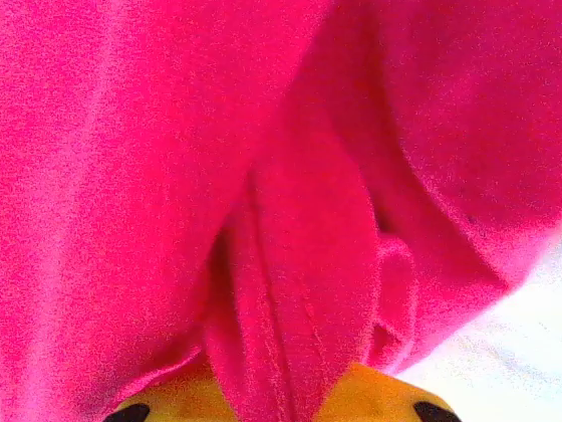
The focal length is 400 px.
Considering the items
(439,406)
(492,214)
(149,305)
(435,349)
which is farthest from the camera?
(435,349)

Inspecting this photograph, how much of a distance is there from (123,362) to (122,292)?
0.050ft

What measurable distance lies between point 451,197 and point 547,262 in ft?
0.10

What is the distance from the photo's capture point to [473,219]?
10.7 cm

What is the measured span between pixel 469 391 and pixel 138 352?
0.11m

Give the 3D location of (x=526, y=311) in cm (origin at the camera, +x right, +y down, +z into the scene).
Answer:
(6.8, 2.8, 10.9)

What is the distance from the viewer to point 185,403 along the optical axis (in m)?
0.06

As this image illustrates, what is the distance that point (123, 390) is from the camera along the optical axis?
85 mm

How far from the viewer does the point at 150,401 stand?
0.06m

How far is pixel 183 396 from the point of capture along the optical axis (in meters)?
0.07

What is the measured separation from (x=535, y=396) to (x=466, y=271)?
0.143ft

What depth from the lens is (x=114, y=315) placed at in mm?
83

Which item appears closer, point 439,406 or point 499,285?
point 439,406

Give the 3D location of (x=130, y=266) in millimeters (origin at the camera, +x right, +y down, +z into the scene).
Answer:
(-32, 12, 83)

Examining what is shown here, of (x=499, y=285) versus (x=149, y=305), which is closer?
(x=149, y=305)

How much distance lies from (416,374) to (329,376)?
0.263 feet

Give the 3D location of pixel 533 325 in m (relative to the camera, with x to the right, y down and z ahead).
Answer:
(0.069, 0.031, 0.109)

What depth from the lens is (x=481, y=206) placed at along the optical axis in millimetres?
106

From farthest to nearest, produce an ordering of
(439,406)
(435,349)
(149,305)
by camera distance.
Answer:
(435,349) → (149,305) → (439,406)

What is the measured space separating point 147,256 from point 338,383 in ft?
0.15

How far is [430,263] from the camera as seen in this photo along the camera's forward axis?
0.11m

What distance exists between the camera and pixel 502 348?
117 mm
